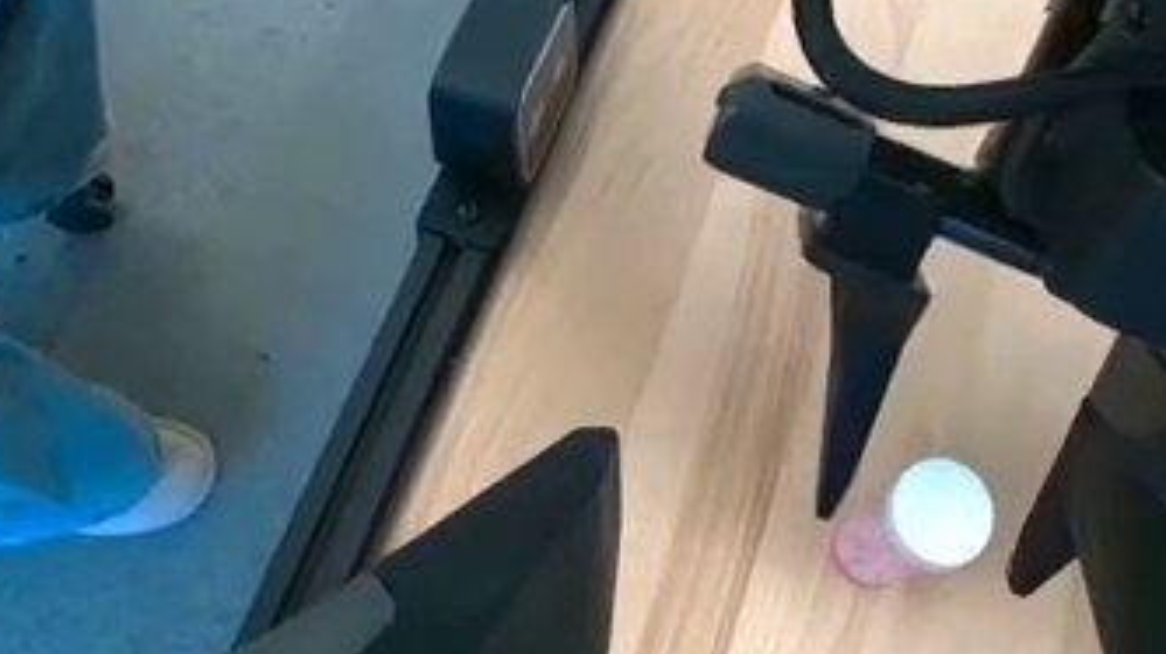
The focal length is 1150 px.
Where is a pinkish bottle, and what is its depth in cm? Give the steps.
Position in the image: (915, 533)
Edge pixels: (892, 488), (934, 572)
Size in pixels = √((934 − 892)² + (572 − 488)²) = 94 px
Real size ≈ 2.2 cm
Depth = focal length × real size ÷ size in pixels = 1150 × 2.2 ÷ 94 = 26.9 cm
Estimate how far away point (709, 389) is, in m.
0.342
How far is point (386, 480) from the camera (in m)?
0.313
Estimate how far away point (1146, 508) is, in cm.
9.2
